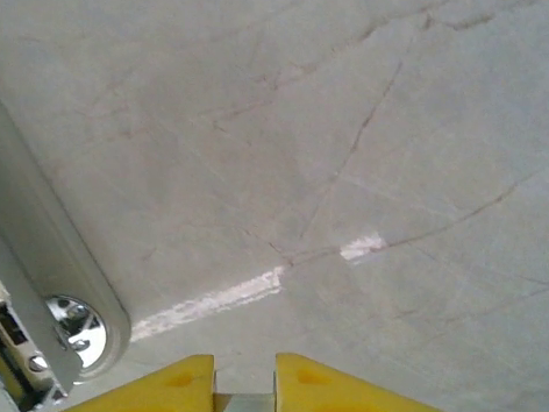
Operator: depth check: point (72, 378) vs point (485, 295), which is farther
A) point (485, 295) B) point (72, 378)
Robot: A
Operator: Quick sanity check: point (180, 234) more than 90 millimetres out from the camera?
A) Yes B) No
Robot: A
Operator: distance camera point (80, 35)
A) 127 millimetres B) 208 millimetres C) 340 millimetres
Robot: A
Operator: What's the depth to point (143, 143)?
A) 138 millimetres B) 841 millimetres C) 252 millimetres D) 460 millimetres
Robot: A
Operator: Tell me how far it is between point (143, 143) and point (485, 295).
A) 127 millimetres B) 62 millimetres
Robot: A
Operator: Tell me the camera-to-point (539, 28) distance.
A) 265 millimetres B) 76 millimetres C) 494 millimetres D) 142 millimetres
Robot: D
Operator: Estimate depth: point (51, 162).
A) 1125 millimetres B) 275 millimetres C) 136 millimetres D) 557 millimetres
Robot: C
